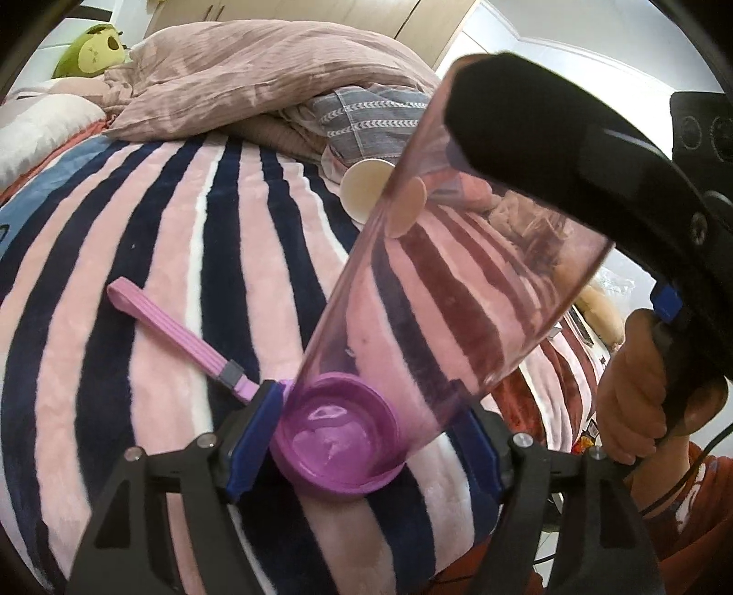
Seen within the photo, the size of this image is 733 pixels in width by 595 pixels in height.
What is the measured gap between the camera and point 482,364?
66 millimetres

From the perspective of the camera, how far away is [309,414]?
0.339ft

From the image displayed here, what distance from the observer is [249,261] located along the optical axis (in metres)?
0.197

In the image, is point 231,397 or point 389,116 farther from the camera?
point 389,116

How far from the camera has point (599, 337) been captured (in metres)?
0.501

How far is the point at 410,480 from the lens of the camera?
0.138 meters

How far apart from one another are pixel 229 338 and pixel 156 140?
412mm

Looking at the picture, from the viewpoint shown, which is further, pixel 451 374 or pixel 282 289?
pixel 282 289

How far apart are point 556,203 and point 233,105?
49.6 centimetres

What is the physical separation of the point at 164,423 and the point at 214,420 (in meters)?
0.026

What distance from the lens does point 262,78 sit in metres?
0.330

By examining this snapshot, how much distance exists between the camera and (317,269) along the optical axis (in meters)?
0.229

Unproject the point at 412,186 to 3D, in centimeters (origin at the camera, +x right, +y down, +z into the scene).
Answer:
(1.0, -2.7, 5.6)

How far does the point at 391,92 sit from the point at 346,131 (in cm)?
12.7

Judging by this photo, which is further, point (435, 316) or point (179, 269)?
point (179, 269)

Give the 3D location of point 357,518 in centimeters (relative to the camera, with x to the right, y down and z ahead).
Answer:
(-0.5, 10.4, 11.2)

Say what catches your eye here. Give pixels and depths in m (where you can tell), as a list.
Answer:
- pink strap (174, 339): 0.122 m
- clear purple-tinted cup (458, 293)
- purple lid (339, 444): 0.102 m

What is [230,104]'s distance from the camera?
323mm
